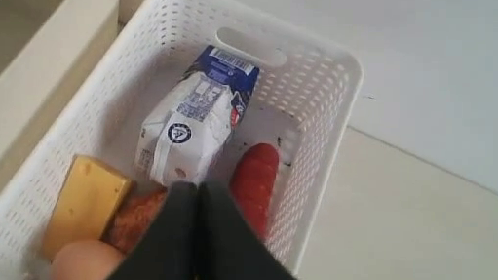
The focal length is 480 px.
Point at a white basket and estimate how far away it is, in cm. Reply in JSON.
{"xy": [304, 97], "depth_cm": 34.8}
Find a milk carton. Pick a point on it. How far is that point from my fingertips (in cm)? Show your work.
Where the fingertips would meet: pixel (201, 218), depth ≈ 12.0 cm
Milk carton: pixel (187, 131), depth ≈ 28.4 cm
Ahead = object depth - fingertip depth = 28.4 - 12.0 = 16.4 cm
Right of the fingertips ≈ -0.6 cm
Down from the fingertips ≈ -0.5 cm
Straight-line distance = √(ahead² + right² + down²) = √(16.4² + (-0.6)² + (-0.5)²) = 16.4 cm
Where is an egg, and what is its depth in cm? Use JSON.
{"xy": [83, 263], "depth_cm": 26.4}
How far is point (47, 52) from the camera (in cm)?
24.3
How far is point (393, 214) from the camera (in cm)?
34.8
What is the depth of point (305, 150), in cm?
33.2
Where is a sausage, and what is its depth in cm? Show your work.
Position in the image: (251, 182)
Opposite edges: (230, 185), (271, 193)
Apparent size = √((271 - 230)² + (193 - 185)²) = 42 px
True size ≈ 2.7 cm
Distance = focal length × true size / apparent size = 480 × 2.7 / 42 = 30.9 cm
